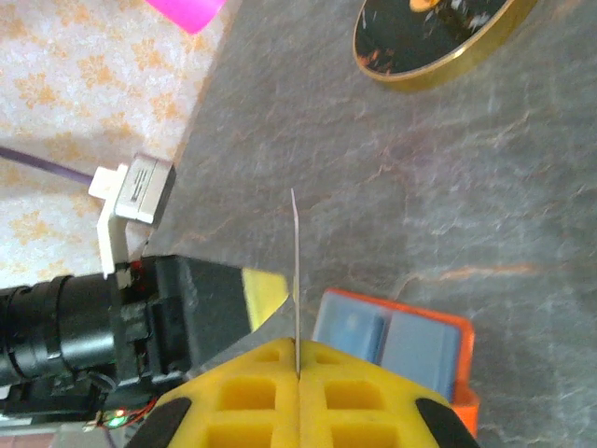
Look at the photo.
### Give me the range from the camera to the card holder seen at 401,343. Round it. Reply in plain English.
Close to 21 cm.

### The card holder seen at 401,343 from pixel 380,284, distance? Round it. Reply in plain English.
About 6 cm.

### How far off is pixel 224,168 from whoever took this picture? Round it. Reply in plain English.
Around 50 cm.

### Taking depth into account, what's the distance between pixel 224,168 and pixel 493,34? Round it. Reply in plain English.
Approximately 35 cm.

### Find the distance between pixel 493,34 and the camera. Round it. Reply in plain English.
Close to 24 cm.

### Which of pixel 513,249 and pixel 380,284 is at the greater distance from the camera? Reply in plain English.
The farther one is pixel 380,284.

### what depth is pixel 560,221 at
Round it. Reply in plain English.
Roughly 19 cm from the viewpoint.

